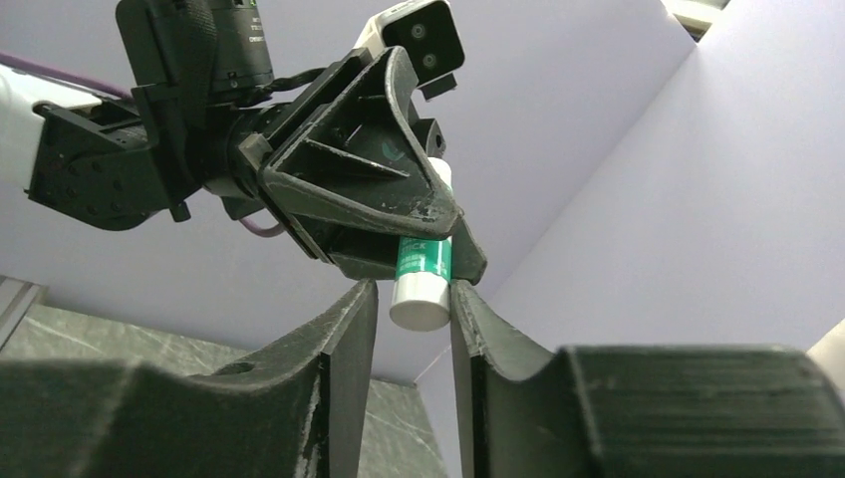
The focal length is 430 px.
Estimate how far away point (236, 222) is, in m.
0.67
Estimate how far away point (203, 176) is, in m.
0.26
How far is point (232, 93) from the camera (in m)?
0.24
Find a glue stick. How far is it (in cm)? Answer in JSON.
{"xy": [423, 263], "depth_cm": 14.5}
